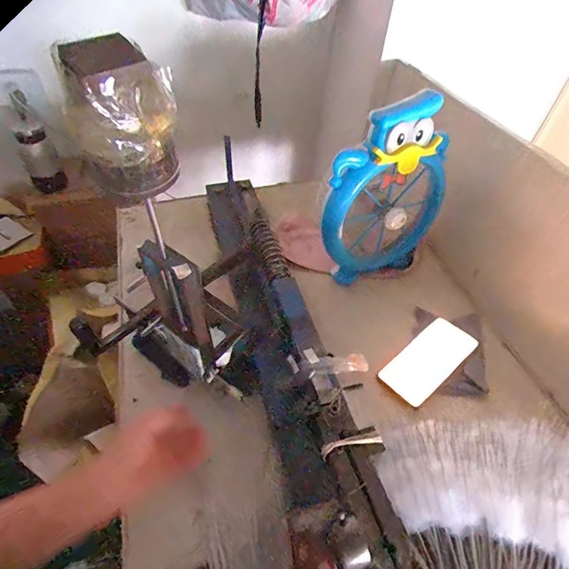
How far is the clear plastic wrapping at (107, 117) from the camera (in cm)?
24.0
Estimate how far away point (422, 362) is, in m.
0.57
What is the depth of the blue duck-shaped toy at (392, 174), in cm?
61.8
